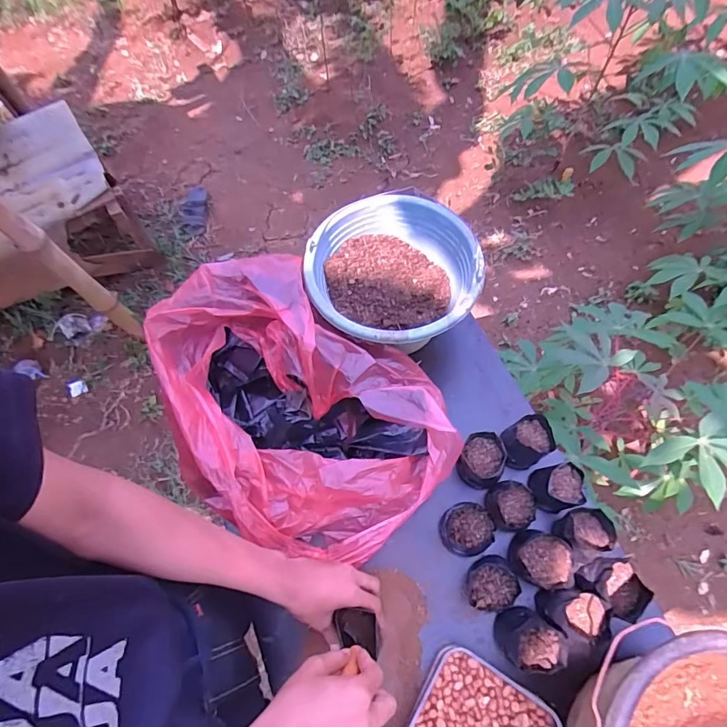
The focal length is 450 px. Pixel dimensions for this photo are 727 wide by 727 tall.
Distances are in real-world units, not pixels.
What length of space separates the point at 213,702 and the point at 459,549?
33.0 cm

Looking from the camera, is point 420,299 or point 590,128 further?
point 590,128

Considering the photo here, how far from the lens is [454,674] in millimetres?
543

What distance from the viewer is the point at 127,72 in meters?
2.16

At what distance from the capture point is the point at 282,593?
0.51 metres

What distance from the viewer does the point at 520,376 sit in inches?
42.90

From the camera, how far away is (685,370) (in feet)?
4.82

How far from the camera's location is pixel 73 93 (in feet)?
6.62

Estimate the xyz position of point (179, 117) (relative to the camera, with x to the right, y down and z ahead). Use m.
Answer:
(-0.849, -1.135, 2.097)

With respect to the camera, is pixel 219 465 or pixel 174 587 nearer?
pixel 174 587

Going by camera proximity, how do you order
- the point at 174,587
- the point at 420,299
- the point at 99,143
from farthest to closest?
the point at 99,143 > the point at 420,299 > the point at 174,587

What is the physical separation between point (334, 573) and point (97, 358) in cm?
140.9

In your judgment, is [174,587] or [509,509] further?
[509,509]

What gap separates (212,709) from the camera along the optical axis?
416mm

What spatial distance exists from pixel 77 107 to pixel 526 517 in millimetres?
2428

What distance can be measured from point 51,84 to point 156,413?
170.4cm

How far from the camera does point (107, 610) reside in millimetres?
338

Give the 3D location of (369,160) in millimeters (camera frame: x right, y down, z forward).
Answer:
(25, -932, 2088)

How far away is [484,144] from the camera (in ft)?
7.10

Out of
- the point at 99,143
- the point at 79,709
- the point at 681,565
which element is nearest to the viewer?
the point at 79,709

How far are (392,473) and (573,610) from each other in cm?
26.8

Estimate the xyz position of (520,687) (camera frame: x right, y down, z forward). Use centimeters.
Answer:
(18.7, 38.5, 54.0)

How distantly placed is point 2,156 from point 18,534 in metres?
1.58
